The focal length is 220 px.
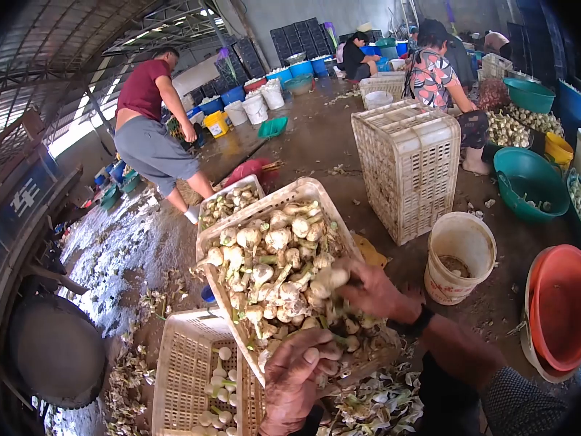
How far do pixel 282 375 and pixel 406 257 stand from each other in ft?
2.739

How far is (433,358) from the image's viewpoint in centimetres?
26.2

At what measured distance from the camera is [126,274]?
1.622m

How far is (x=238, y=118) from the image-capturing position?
3.851 metres

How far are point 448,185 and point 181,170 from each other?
149.8 cm

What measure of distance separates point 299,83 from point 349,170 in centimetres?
343.4

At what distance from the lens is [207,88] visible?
663.6cm

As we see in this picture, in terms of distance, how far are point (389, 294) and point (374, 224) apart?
32.12 inches

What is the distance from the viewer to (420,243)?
34.67 inches

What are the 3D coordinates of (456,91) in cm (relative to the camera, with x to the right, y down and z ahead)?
(86.2, -66.2, 77.5)

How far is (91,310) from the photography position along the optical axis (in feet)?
4.811

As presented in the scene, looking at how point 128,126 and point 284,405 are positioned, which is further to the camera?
point 128,126

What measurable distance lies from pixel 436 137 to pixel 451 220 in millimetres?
316

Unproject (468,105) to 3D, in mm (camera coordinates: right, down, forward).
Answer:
(985, -630, 814)

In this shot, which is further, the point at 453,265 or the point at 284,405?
the point at 453,265

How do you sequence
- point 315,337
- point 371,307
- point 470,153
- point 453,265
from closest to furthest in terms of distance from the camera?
1. point 315,337
2. point 371,307
3. point 453,265
4. point 470,153

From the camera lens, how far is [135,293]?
4.475 ft

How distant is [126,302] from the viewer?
4.380ft

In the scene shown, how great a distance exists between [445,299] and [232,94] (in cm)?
688.3

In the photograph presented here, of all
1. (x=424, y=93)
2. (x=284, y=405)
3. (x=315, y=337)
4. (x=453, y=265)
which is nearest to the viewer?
(x=284, y=405)

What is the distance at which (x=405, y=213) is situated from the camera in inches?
30.91

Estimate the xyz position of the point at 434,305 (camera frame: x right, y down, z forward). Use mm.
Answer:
(565, 337, 688)

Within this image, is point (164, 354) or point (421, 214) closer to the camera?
point (164, 354)
